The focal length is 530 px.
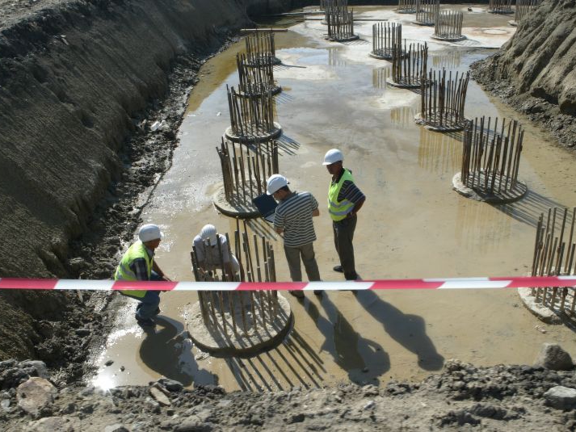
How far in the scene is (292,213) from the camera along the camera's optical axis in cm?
541

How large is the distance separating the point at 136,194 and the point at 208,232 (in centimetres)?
374

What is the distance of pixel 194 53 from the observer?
55.2 feet

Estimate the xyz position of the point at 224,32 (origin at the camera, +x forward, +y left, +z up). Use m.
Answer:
(19.84, 2.36, 6.89)

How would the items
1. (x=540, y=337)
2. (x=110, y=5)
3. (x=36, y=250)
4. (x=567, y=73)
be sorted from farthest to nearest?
1. (x=110, y=5)
2. (x=567, y=73)
3. (x=36, y=250)
4. (x=540, y=337)

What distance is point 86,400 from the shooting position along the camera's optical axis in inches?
157

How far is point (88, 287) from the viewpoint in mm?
4193

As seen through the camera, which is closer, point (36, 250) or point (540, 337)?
point (540, 337)

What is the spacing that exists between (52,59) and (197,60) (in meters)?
6.83

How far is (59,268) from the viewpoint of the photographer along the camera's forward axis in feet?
21.1

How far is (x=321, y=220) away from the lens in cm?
748

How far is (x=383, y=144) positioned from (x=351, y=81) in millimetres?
4314

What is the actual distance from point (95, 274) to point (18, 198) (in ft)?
4.64

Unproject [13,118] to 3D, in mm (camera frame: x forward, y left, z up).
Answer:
(7819, 4027, 1434)

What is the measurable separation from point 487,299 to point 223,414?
3370 mm

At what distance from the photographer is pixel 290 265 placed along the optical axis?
583 cm

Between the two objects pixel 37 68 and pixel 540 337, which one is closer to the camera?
pixel 540 337

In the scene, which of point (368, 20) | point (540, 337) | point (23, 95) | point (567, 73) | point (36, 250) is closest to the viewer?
point (540, 337)

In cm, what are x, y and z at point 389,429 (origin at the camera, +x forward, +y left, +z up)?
(344, -67, -140)

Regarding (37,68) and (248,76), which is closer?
(37,68)

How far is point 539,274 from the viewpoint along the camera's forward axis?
5.60 metres

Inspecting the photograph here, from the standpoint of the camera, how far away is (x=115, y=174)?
9021 millimetres

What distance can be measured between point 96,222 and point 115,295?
1691 mm
